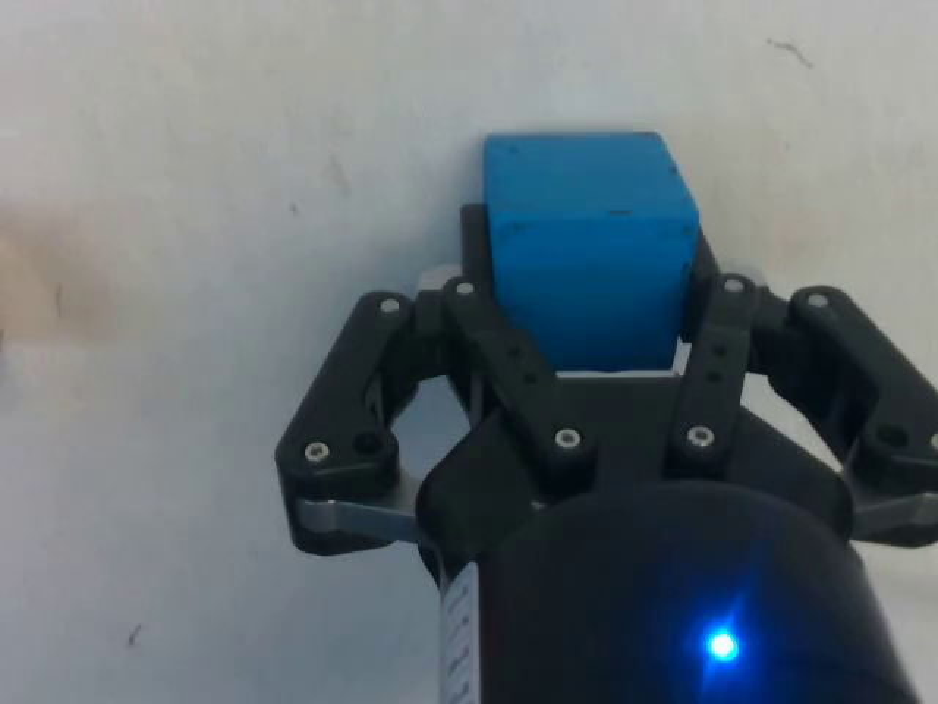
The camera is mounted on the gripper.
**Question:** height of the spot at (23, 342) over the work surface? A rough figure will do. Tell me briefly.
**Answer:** It's 0.00 m up.

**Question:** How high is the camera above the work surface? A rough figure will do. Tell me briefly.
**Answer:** The camera is at 0.24 m.

